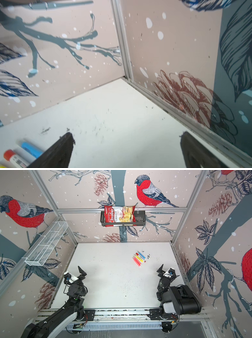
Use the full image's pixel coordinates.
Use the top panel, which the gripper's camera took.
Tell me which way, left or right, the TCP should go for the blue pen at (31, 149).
Left, no doubt.
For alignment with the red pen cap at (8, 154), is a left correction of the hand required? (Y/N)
Y
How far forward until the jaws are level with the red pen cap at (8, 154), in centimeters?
The red pen cap at (8, 154): 10.0 cm.
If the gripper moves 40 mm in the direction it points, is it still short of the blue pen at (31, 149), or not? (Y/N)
Y
